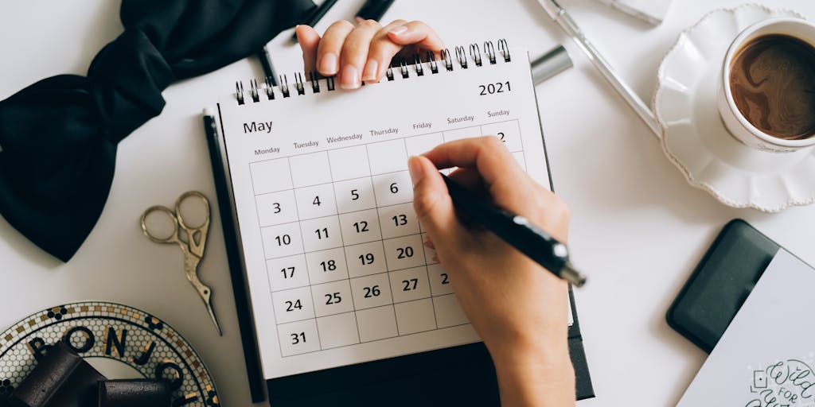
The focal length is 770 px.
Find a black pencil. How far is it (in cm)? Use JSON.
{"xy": [235, 261], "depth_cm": 51.3}
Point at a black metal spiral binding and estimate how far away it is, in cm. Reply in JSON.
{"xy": [388, 72], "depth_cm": 47.1}
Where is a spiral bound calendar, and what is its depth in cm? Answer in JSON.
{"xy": [360, 201], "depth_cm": 46.5}
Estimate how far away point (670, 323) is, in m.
0.53
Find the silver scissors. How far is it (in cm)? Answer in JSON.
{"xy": [187, 244], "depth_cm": 51.9}
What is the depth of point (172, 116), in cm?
53.1
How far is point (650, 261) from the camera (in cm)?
53.9
